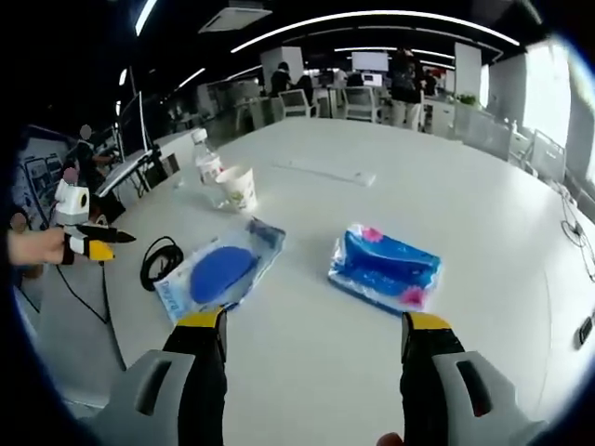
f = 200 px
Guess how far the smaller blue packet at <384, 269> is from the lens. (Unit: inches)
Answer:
The camera is 8.9 inches from the smaller blue packet at <384, 269>.
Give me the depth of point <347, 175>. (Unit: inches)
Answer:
Roughly 17.5 inches from the viewpoint.
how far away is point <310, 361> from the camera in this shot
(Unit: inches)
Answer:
It's 6.7 inches away.
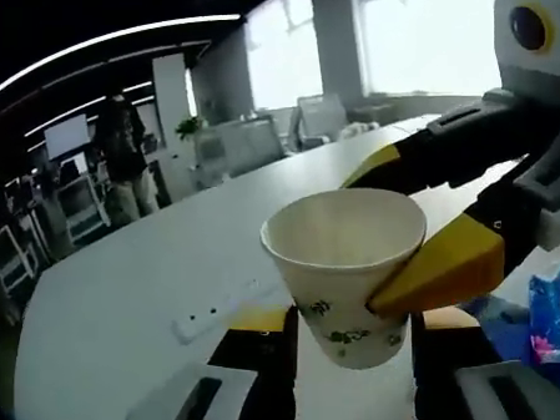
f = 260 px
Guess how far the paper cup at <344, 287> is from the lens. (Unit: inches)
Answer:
The camera is 3.3 inches from the paper cup at <344, 287>.
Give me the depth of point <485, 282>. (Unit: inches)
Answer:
Roughly 2.6 inches from the viewpoint.
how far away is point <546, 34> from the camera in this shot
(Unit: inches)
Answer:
It's 1.8 inches away.
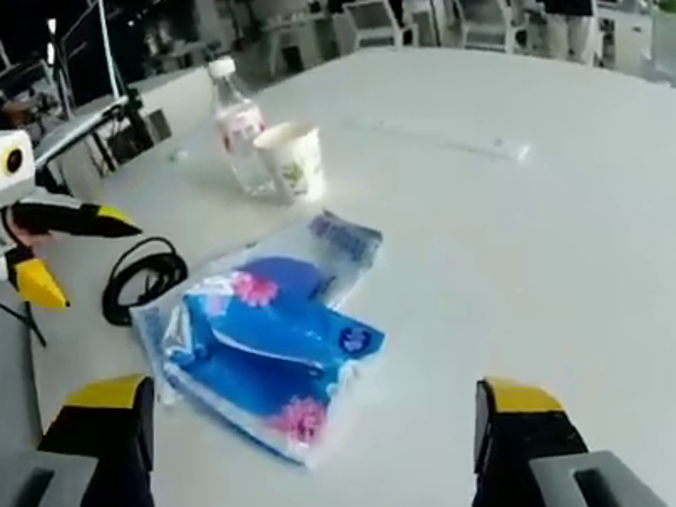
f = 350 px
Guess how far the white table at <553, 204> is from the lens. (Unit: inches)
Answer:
The camera is 12.1 inches from the white table at <553, 204>.
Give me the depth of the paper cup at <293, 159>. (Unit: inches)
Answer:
Roughly 14.1 inches from the viewpoint.
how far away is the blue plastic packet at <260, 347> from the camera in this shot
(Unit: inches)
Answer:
It's 8.4 inches away.
